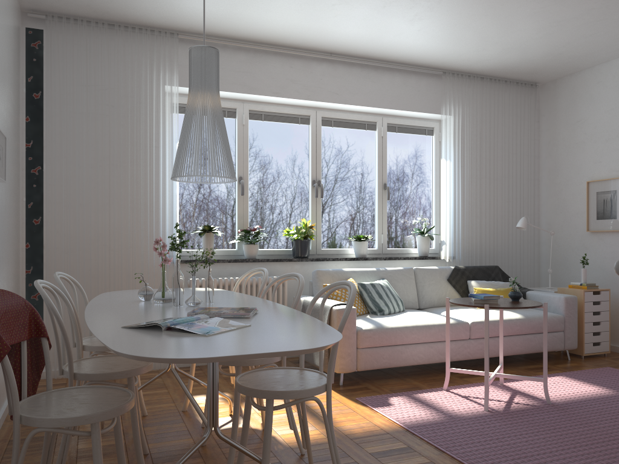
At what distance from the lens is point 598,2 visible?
4.06 m

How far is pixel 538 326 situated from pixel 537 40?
8.41 ft

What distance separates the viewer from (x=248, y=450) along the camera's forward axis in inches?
82.3

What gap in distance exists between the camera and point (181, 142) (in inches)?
92.4

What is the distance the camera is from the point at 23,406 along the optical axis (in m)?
1.89

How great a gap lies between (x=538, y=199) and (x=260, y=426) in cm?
451

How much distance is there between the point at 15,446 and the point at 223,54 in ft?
12.7

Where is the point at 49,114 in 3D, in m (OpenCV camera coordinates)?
(-2.04, -1.00, 4.21)

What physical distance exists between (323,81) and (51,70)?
7.82 feet

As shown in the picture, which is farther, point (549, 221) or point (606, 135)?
point (549, 221)

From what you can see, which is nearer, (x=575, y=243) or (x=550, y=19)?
(x=550, y=19)

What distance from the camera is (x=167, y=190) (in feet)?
15.0

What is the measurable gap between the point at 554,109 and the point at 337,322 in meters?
3.86

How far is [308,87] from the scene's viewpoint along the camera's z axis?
5134 millimetres

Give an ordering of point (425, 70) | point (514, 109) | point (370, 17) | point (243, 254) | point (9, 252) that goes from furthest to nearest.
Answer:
1. point (514, 109)
2. point (425, 70)
3. point (243, 254)
4. point (370, 17)
5. point (9, 252)

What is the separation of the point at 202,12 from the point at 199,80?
223 centimetres

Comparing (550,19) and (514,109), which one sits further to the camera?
(514,109)

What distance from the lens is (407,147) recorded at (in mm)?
5850

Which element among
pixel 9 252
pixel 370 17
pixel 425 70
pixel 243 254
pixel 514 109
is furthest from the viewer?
pixel 514 109

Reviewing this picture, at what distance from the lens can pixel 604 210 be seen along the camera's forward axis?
539cm

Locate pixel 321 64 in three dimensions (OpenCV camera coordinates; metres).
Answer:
(0.12, -1.71, 5.19)

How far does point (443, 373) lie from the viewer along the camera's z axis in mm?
4437

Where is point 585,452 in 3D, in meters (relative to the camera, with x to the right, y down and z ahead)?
(1.41, 1.08, 2.75)
